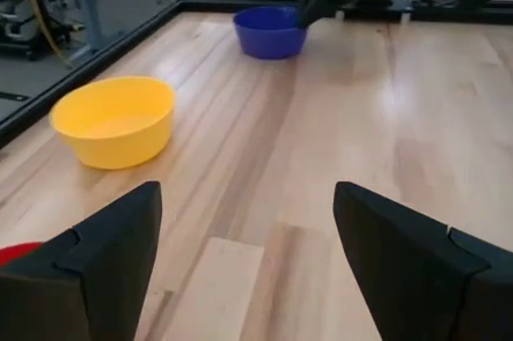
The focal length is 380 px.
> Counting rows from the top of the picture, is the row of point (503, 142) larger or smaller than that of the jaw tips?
Smaller.
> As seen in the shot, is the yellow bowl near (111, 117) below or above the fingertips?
Above.
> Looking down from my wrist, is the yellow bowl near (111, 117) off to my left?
Yes.
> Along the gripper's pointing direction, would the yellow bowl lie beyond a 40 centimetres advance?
No.
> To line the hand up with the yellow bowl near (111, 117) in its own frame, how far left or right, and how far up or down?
12.9 centimetres left; 6.9 centimetres down.
